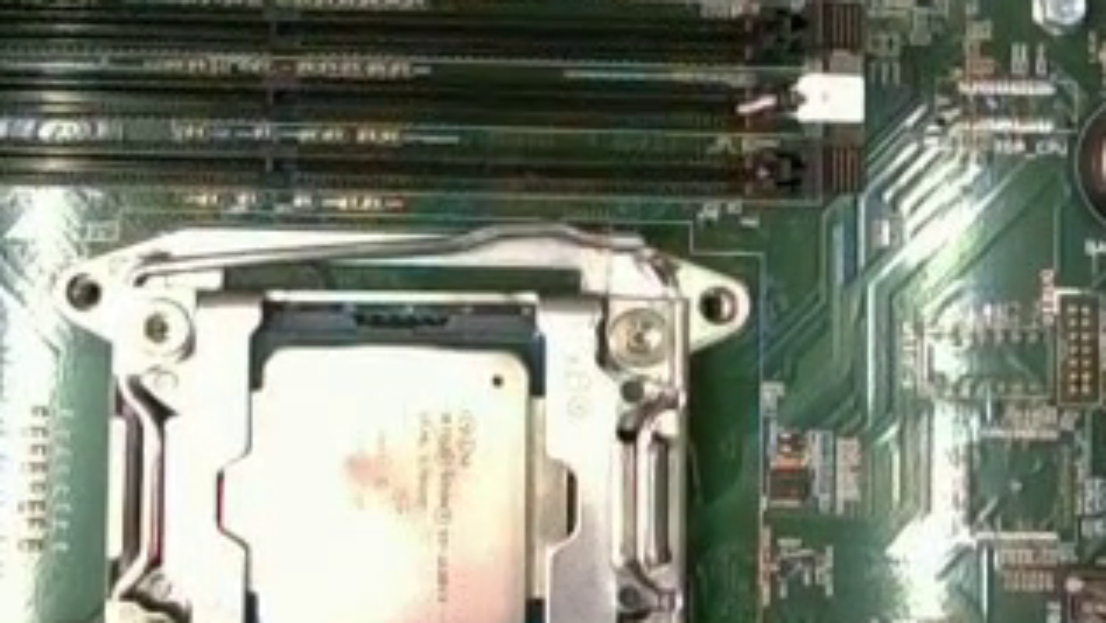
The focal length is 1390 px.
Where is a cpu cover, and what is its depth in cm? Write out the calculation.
Location: (173, 498)
Edges: (113, 484), (684, 484)
Apparent span = 684 - 113 = 571 px
Actual span ≈ 8.2 cm
Distance from the camera = focal length × actual span / apparent span = 1390 × 8.2 / 571 = 20.0 cm
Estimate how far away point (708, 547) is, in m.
0.20
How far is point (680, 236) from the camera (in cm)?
20.8
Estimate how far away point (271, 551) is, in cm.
19.7
